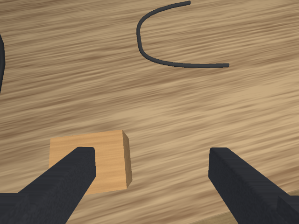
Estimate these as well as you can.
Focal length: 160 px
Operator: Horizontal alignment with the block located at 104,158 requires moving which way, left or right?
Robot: Left
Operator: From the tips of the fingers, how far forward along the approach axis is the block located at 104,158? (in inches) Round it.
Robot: About 1 inch
